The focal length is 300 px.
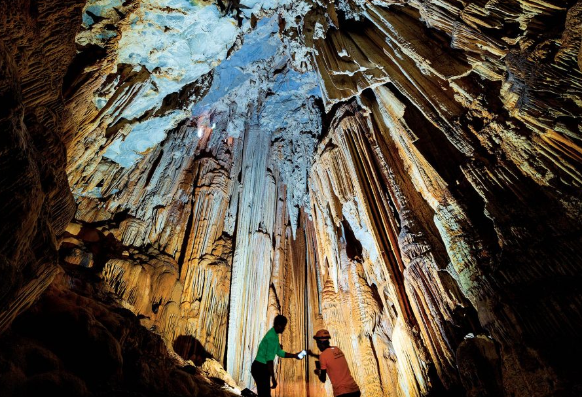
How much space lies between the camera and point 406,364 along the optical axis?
4.82m

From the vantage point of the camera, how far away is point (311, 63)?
10.7 meters

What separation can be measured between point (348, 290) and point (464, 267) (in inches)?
146

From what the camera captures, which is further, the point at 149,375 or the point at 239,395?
the point at 239,395

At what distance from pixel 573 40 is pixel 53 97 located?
17.9 feet

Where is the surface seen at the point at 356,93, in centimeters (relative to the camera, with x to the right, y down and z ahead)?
(147, -237, 679)

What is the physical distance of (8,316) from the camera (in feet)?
6.95

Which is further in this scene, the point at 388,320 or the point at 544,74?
the point at 388,320

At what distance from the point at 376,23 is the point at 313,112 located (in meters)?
6.61

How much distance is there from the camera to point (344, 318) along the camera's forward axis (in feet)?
23.6

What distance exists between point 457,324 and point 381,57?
5.09 meters

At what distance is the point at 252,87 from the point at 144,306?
974cm

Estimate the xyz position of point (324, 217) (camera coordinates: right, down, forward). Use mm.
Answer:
(902, 516, 8145)

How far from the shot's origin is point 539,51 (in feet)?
11.0

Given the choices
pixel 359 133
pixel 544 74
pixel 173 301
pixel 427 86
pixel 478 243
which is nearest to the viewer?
pixel 544 74

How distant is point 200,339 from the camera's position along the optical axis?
8.16 meters

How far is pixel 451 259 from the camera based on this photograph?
165 inches

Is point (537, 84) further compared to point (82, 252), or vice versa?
point (82, 252)

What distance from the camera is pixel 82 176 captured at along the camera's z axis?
8299mm

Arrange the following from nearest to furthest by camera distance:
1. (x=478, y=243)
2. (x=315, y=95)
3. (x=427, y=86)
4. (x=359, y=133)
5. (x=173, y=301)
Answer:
1. (x=478, y=243)
2. (x=427, y=86)
3. (x=359, y=133)
4. (x=173, y=301)
5. (x=315, y=95)

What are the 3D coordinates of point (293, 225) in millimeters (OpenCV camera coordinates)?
(96, 1056, 11756)

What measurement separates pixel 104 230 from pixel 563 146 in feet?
32.8

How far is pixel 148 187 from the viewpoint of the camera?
33.7ft
